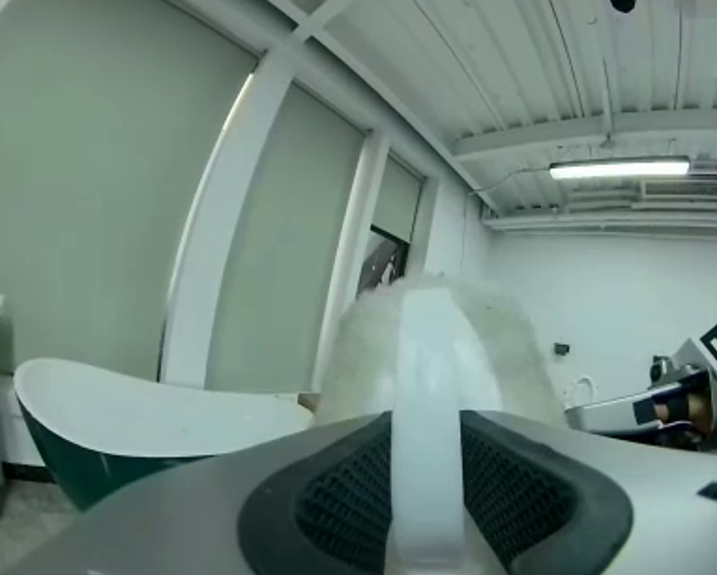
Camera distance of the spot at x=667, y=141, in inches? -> 48.6 in
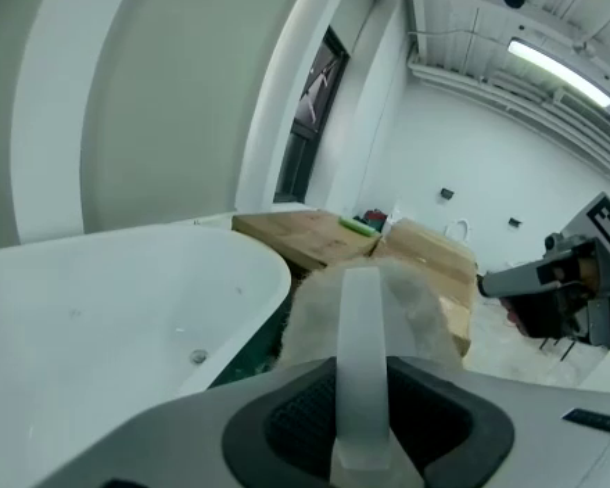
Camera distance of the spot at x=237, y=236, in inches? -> 31.3 in
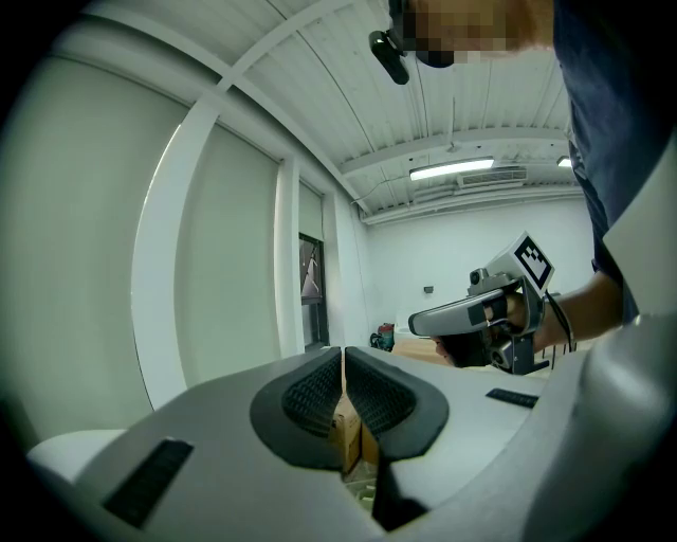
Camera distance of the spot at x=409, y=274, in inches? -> 116.2 in
